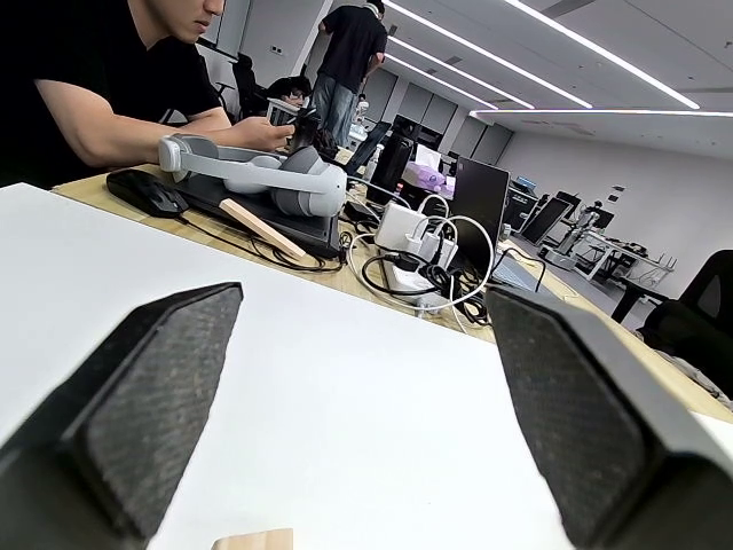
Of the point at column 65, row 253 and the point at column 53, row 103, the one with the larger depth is the point at column 53, row 103.
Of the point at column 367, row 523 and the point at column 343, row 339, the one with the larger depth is the point at column 343, row 339.
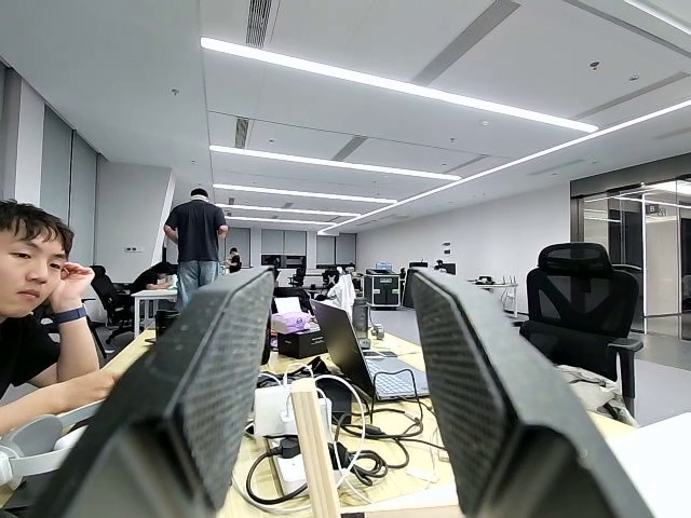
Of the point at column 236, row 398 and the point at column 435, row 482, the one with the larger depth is the point at column 435, row 482.
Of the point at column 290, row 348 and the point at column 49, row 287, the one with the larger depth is the point at column 290, row 348.
